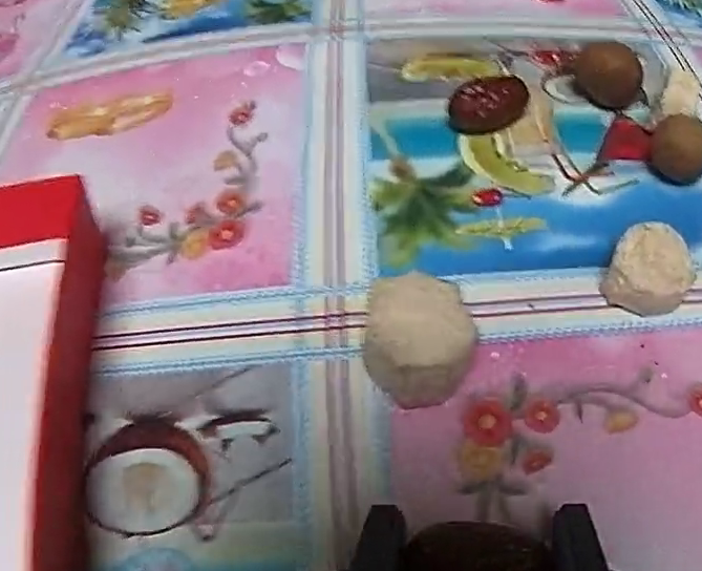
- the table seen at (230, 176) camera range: 205 millimeters
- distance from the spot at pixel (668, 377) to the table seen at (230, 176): 144 millimeters
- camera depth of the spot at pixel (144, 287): 179 millimeters
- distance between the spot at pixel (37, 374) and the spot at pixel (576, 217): 160 millimeters
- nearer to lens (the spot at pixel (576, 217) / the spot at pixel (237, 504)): the spot at pixel (237, 504)
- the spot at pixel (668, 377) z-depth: 147 millimeters
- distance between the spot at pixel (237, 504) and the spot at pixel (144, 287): 72 millimeters
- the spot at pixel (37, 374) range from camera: 158 millimeters
